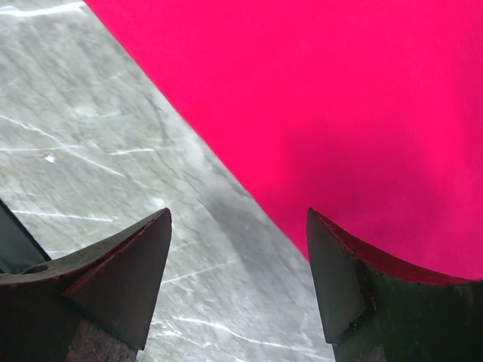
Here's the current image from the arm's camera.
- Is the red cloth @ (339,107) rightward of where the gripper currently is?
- Yep.
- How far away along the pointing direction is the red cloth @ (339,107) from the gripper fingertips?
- Still 27 millimeters.
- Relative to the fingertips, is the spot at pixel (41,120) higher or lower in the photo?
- The spot at pixel (41,120) is higher in the photo.
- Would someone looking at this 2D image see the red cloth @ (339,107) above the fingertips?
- Yep.
